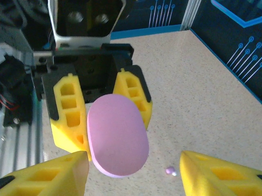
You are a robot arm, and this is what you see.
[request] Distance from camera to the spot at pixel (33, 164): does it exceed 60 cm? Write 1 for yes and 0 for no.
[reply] 0
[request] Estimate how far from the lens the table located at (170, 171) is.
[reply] Roughly 38.7 cm from the viewpoint.
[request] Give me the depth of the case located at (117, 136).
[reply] Somewhere near 10.7 cm.
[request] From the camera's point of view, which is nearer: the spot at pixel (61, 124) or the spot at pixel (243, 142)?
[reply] Should be the spot at pixel (61, 124).
